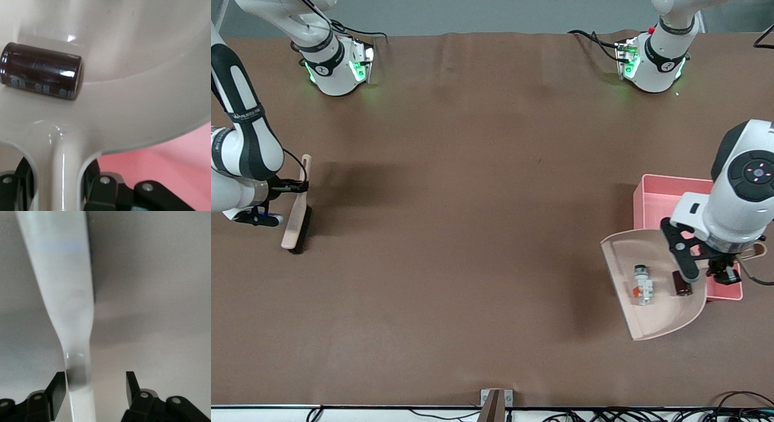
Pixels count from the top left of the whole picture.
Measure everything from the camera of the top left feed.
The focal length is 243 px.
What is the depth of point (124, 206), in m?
0.107
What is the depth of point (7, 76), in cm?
17.1
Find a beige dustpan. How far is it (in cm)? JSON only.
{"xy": [185, 50], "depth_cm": 16.8}
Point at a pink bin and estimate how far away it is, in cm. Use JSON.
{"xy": [198, 177], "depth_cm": 41.6}
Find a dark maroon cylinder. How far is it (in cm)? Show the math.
Position in the image: (41, 70)
Endpoints: (35, 92), (45, 49)
Size in the image = sqrt((45 - 35)^2 + (92 - 49)^2) = 44 px
Real size: about 3.1 cm
Distance = focal length * real size / size in the image = 243 * 3.1 / 44 = 17.1 cm
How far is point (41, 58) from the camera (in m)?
0.170
